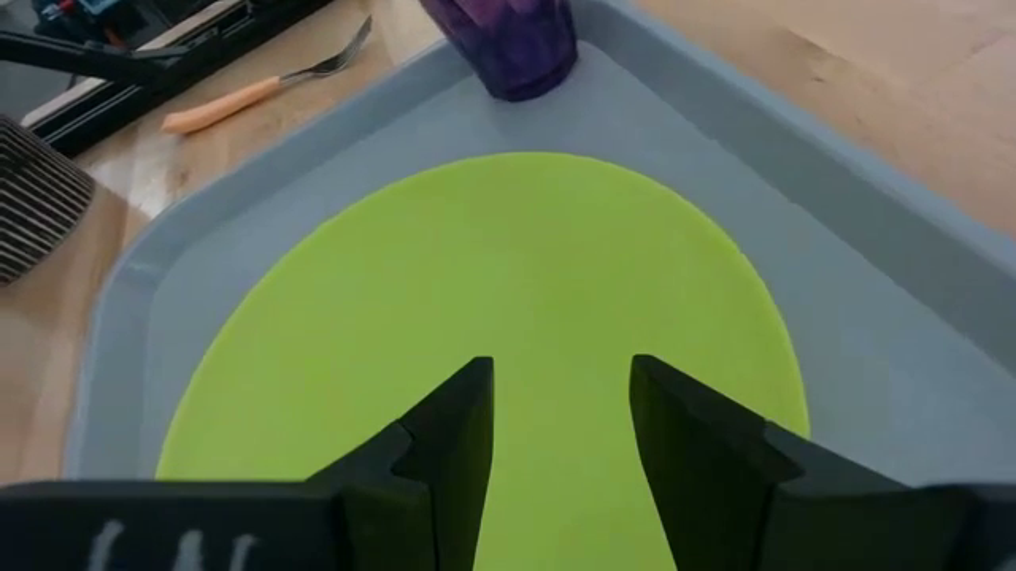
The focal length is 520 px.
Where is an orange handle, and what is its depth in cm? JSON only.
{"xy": [184, 121], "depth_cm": 42.4}
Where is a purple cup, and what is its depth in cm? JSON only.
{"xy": [510, 34], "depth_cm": 25.7}
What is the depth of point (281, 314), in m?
0.251
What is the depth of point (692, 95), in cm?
24.1
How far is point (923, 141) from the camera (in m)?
0.200
